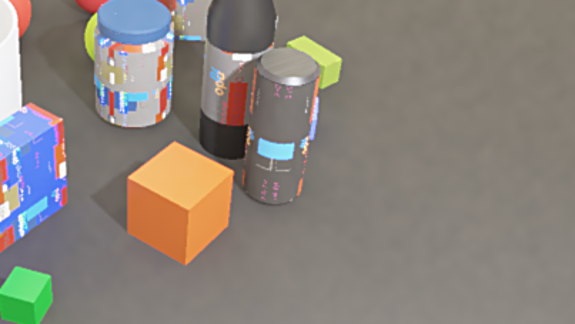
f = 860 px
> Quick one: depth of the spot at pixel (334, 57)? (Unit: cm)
Close to 90.7 centimeters.
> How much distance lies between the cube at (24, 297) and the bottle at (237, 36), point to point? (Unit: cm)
Roughly 27.3 centimeters.
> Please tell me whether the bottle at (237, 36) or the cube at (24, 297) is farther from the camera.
The bottle is further away.
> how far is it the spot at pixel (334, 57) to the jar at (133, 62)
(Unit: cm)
Around 23.6 centimeters.
